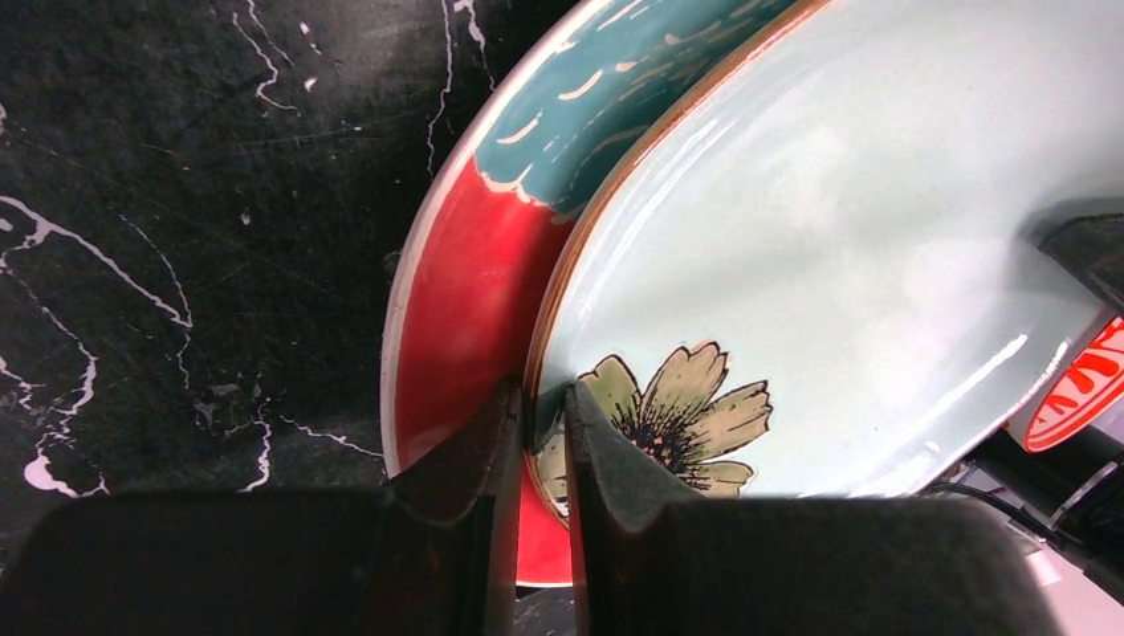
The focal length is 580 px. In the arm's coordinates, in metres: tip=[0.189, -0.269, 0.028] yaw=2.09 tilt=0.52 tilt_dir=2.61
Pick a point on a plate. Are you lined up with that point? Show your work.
Plate: pixel (813, 314)
Where the gripper would land: (542, 391)
Offset right in the image: about 0.087 m
Offset up in the image: about 0.002 m
Image right, in the arm's axes = (cos(yaw), sin(yaw)) = (cos(2.09), sin(2.09)) = (-0.496, 0.868)
Image up, in the arm's axes = (-sin(yaw), cos(yaw)) = (-0.868, -0.496)
Move = offset right * image right + offset up * image up = 0.087 * (-0.496, 0.868) + 0.002 * (-0.868, -0.496) = (-0.045, 0.075) m
Target = tip + move = (0.189, -0.269) + (-0.045, 0.075) = (0.144, -0.194) m
Distance to move = sqrt((-0.045)^2 + 0.075^2) = 0.087 m
Lined up (within 0.02 m)? 0.087 >= 0.02, so no
